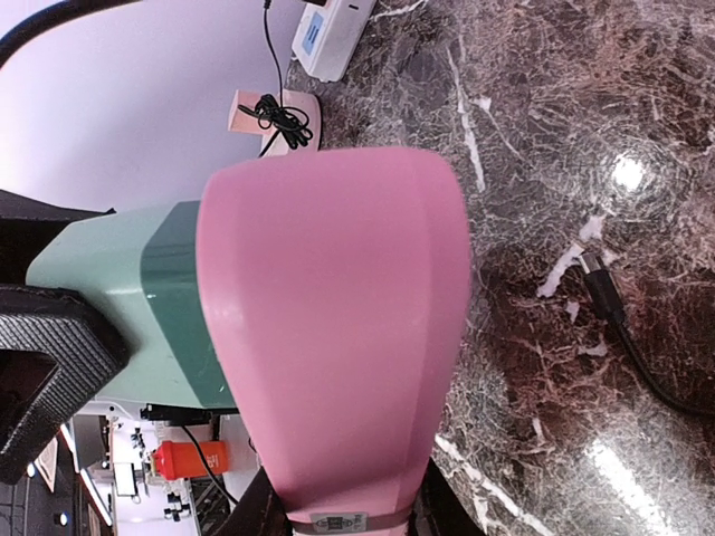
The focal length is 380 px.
1. If the robot picked up the bright glare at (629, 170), would it need to carry it left or right to reach the white power strip?
left
2. Up or down in the image: which way must the white power strip move to reach the bright glare?
down
3. With respect to the bright glare, where is the white power strip in depth from the camera: farther or closer?
farther
